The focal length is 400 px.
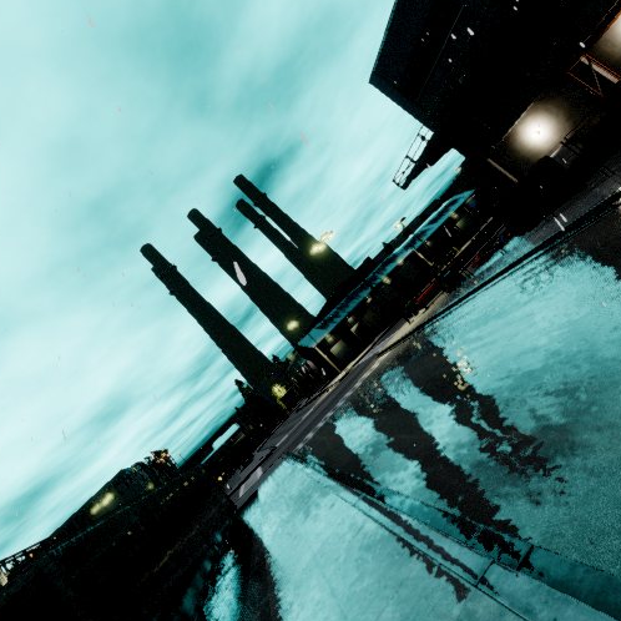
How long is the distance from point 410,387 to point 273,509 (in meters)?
7.31

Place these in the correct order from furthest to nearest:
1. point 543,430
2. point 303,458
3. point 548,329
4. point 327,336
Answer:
point 327,336 → point 303,458 → point 548,329 → point 543,430

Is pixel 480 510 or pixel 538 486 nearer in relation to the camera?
pixel 538 486

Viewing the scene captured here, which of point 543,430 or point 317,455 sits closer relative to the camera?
point 543,430

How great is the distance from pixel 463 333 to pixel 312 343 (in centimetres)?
4647

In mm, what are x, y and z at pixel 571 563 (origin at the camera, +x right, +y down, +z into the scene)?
(2284, 2212, 3852)

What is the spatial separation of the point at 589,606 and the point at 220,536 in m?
13.5

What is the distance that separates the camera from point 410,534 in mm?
5990

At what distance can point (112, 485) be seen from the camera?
74.3 metres

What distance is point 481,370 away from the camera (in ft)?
33.7

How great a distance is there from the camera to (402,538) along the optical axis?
6149 mm

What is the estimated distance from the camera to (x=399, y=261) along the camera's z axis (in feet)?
218

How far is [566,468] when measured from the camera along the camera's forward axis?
16.4ft

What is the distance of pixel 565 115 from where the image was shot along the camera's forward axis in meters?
22.6

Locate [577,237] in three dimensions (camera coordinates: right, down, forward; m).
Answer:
(8.34, -2.33, 13.08)

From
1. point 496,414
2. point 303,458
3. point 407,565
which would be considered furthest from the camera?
point 303,458

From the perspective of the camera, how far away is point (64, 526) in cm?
7035

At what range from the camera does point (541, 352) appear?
825 cm

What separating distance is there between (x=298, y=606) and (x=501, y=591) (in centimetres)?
456

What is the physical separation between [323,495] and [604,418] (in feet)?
27.2

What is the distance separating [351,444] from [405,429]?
4792 mm

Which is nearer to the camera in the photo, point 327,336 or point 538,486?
point 538,486

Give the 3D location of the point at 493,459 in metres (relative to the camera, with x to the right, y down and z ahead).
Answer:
(2.77, 2.26, 6.49)
